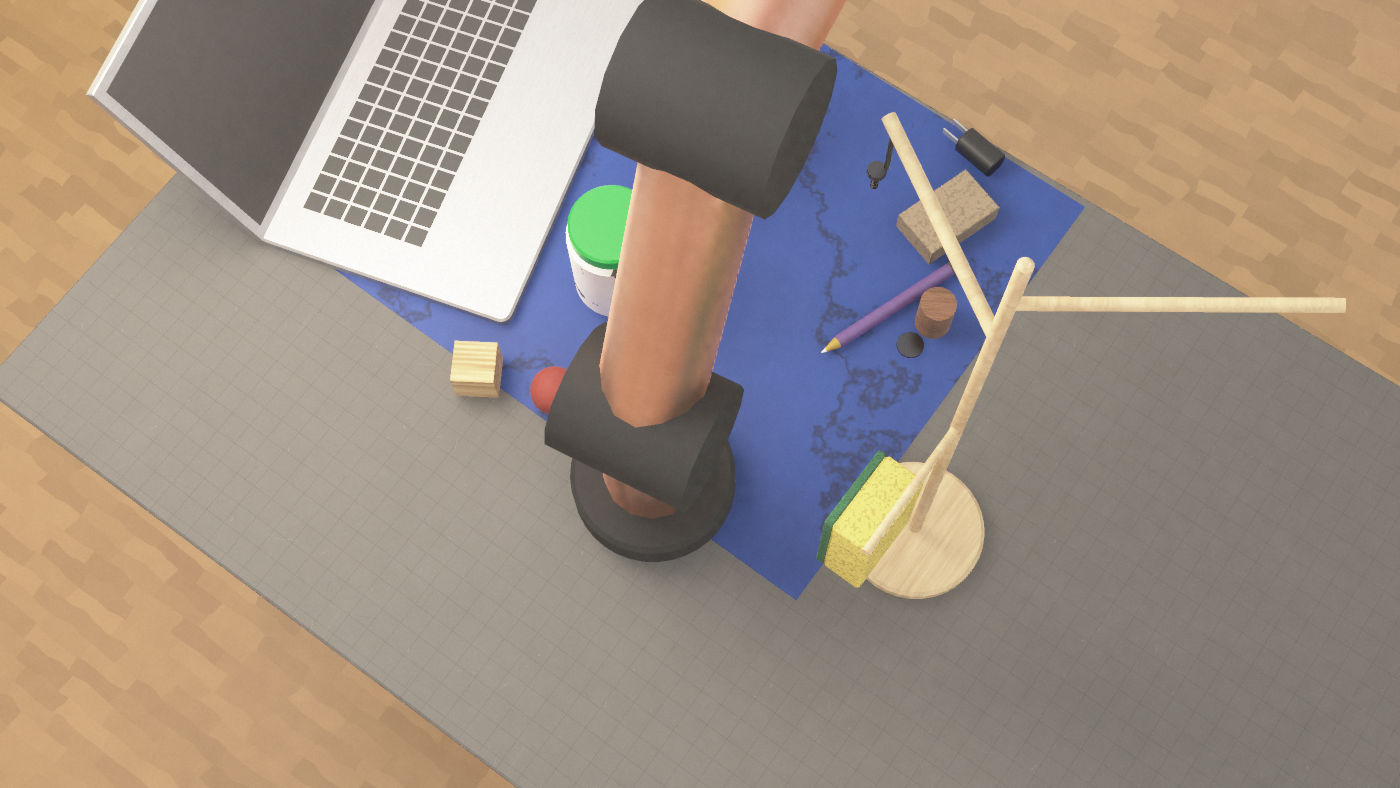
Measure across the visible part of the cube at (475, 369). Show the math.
Physical size ≈ 4.4 cm
Edge pixels: (475, 396), (477, 342)
Size in the image = √((477 − 475)² + (396 − 342)²) = 54 px
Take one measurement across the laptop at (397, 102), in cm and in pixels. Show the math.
Physical size ≈ 38.1 cm
Edge pixels: (132, 12), (579, 165)
Size in the image = √((579 − 132)² + (165 − 12)²) = 472 px
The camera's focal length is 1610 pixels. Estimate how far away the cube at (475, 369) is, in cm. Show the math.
Distance from the camera = focal length × physical size / size in the image = 1610 × 4.4 / 54 = 131.2 cm
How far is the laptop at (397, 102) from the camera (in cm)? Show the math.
Distance from the camera = focal length × physical size / size in the image = 1610 × 38.1 / 472 = 130.0 cm
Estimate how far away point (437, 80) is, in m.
1.43
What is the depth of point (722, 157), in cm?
90.2
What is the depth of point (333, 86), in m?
1.42
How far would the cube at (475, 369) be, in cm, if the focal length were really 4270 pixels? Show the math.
Distance from the camera = focal length × physical size / size in the image = 4270 × 4.4 / 54 = 347.9 cm
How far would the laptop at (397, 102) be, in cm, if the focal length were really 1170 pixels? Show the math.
Distance from the camera = focal length × physical size / size in the image = 1170 × 38.1 / 472 = 94.4 cm
